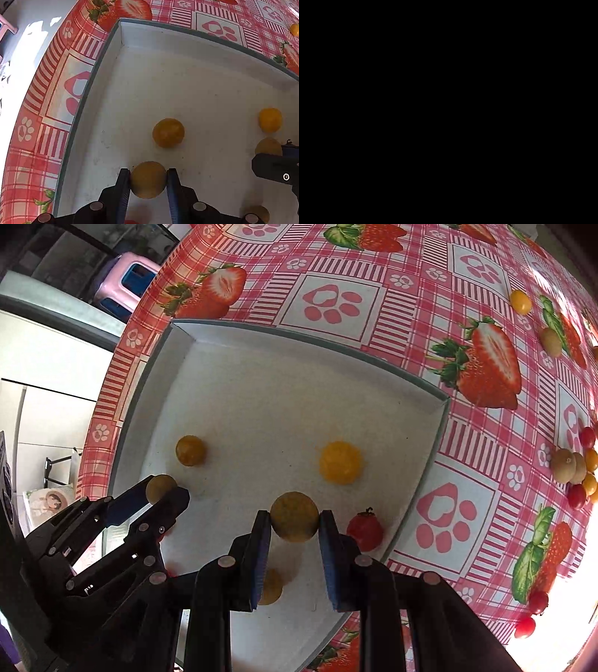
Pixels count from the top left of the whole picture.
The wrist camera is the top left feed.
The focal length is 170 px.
<question>Is the orange fruit seen at [168, 133]'s width bigger than 1cm?
(A) No (B) Yes</question>
<answer>B</answer>
<question>What's the camera depth reading for the white tray seen at [203, 36]?
(A) 13.4cm (B) 6.6cm</question>
<answer>A</answer>
<question>how far the white tray seen at [203, 36] from the orange fruit seen at [168, 133]
(A) 16.5cm (B) 3.0cm (C) 5.3cm (D) 9.3cm</question>
<answer>D</answer>
